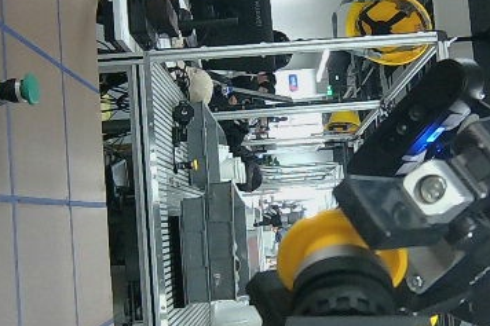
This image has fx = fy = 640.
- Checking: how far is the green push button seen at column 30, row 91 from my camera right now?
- 0.772 metres
